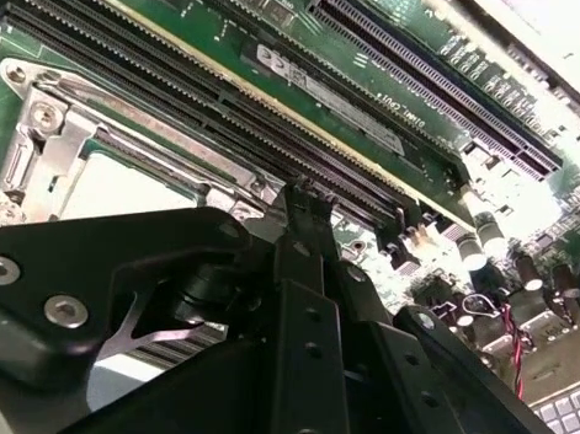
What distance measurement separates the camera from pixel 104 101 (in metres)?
0.144

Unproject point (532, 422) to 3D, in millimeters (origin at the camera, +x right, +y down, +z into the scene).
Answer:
(47, 40, 94)

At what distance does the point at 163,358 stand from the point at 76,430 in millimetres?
173

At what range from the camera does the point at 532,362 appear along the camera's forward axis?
19.5cm

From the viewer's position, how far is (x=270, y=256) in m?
0.117

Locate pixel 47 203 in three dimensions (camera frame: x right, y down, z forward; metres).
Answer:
(-0.083, -0.005, 0.163)

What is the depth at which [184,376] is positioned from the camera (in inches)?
2.91

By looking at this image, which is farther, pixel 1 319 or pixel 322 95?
pixel 322 95

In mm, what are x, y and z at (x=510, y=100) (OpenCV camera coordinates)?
(63, -34, 145)

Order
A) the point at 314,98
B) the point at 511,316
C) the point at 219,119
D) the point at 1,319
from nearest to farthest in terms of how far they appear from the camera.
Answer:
1. the point at 1,319
2. the point at 314,98
3. the point at 219,119
4. the point at 511,316

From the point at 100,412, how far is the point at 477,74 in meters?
0.127

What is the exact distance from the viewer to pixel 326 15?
0.394ft

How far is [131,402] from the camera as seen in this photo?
0.216ft

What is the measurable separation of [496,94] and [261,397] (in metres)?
0.113

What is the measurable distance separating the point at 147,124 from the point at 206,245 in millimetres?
63

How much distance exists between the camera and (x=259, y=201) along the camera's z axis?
166mm

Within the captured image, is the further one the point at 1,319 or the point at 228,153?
the point at 228,153

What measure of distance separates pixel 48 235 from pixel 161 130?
7.5 cm

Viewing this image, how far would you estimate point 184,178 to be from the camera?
160 millimetres

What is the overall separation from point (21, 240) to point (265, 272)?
0.052 meters

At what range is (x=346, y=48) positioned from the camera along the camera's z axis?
136 mm

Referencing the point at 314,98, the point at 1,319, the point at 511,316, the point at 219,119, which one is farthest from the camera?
the point at 511,316
